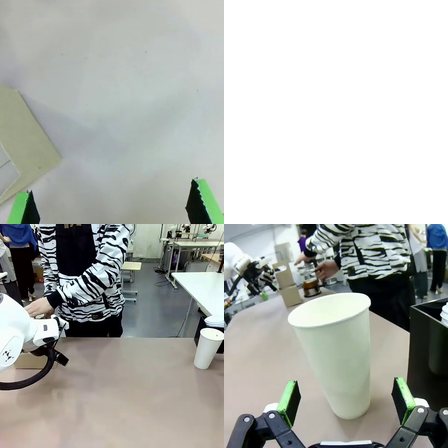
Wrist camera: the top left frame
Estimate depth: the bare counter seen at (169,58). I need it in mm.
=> 242
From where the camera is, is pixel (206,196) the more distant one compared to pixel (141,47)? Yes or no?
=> No
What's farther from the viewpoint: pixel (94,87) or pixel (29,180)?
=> pixel (94,87)
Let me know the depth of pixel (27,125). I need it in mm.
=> 215
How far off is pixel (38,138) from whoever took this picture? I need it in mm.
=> 220
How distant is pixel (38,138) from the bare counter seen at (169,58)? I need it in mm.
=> 140
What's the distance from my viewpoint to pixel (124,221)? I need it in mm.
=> 230
